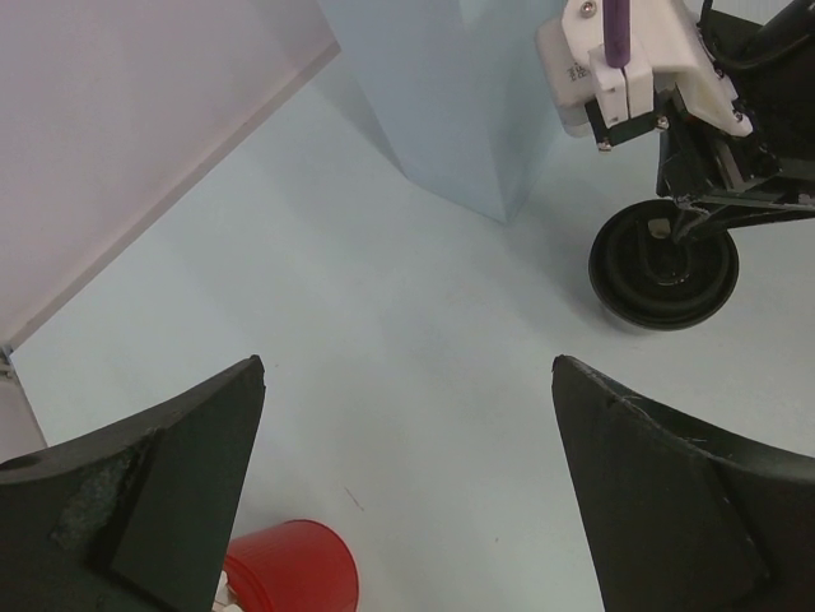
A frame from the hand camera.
[INFO] depth reading for the red cup: 0.34 m
[INFO] the red cup side relative to gripper (left/right): left
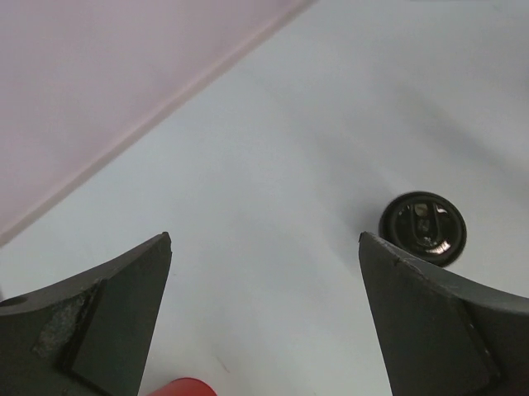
[INFO] depth reading for the round black sip lid: 0.35 m
[INFO] the round black sip lid side relative to gripper (left/right): right
